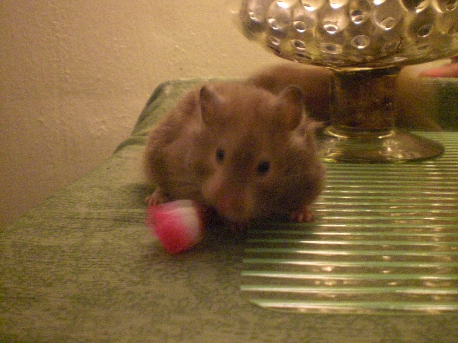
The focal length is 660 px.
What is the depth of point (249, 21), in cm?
35.8
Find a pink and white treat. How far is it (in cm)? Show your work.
Location: (177, 224)
Edges: (146, 217), (203, 230)
Apparent size = sqrt((203 - 146)**2 + (230 - 217)**2) = 58 px
Actual size ~ 2.3 cm
Depth = focal length * actual size / apparent size = 660 * 2.3 / 58 = 26.2 cm
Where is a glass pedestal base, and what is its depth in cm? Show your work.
Location: (376, 147)
Edges: (318, 145), (443, 148)
Apparent size = sqrt((443 - 318)**2 + (148 - 145)**2) = 125 px
Actual size ~ 6.9 cm
Depth = focal length * actual size / apparent size = 660 * 6.9 / 125 = 36.4 cm
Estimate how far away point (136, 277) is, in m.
0.24
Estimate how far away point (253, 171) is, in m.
0.27
